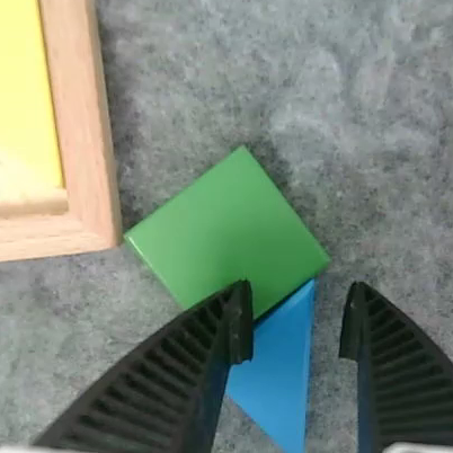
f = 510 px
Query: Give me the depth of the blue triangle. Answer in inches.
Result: 4.9
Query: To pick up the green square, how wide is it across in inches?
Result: 1.4
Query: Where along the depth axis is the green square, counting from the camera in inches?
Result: 4.7
